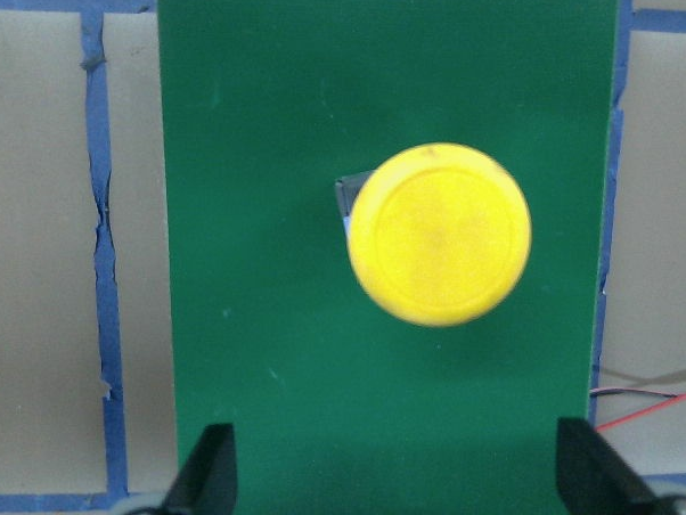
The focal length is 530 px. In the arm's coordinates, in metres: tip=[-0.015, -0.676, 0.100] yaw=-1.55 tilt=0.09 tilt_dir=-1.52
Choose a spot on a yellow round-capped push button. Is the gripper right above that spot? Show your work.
Yellow round-capped push button: at (440, 223)
Spot straight below the gripper: (379, 394)
Gap right in the image: about 0.006 m
Gap up in the image: about 0.066 m
Image right, in the arm's axes = (cos(yaw), sin(yaw)) = (cos(-1.55), sin(-1.55)) = (0.021, -1.000)
Image up, in the arm's axes = (-sin(yaw), cos(yaw)) = (1.000, 0.021)
Move = gap right * image right + gap up * image up = 0.006 * (0.021, -1.000) + 0.066 * (1.000, 0.021) = (0.066, -0.005) m
New position = tip + move = (-0.015, -0.676) + (0.066, -0.005) = (0.051, -0.681) m
Length of the move = sqrt(0.066^2 + (-0.005)^2) = 0.066 m
Lined up (within 0.02 m)? 0.066 >= 0.02, so no
